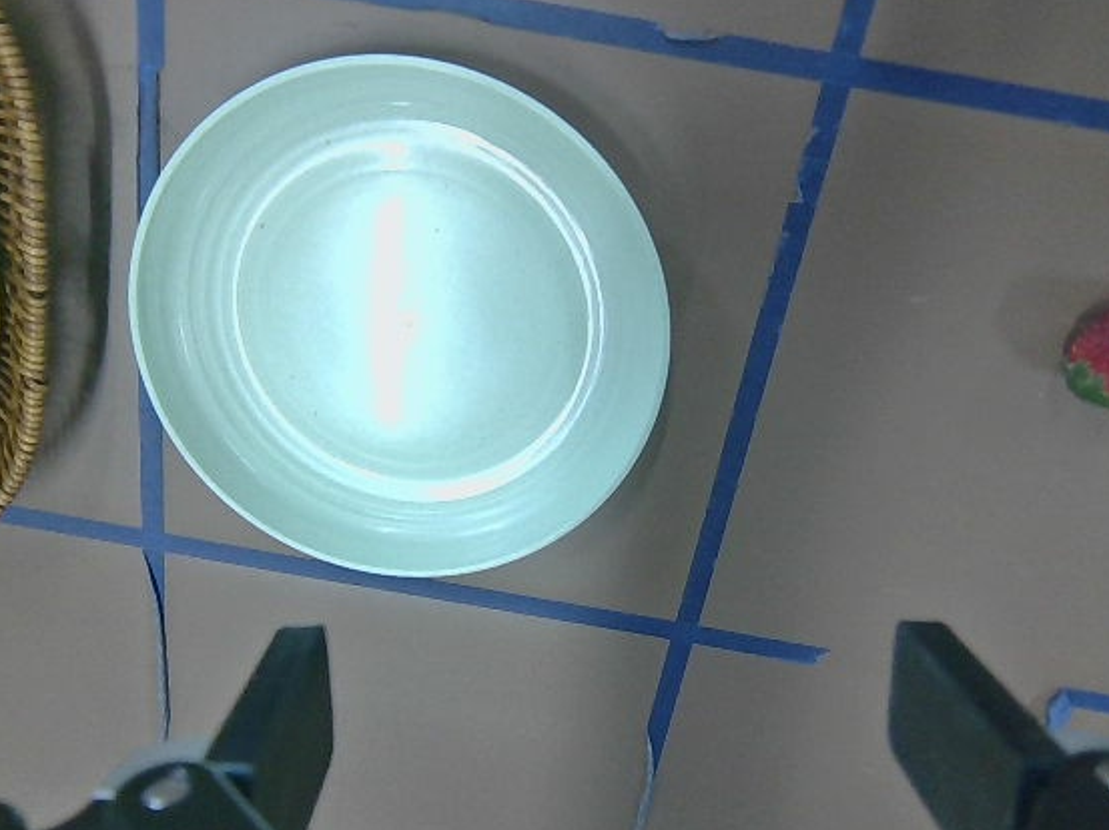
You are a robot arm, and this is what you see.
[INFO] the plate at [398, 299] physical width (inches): 8
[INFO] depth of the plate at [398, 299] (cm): 36
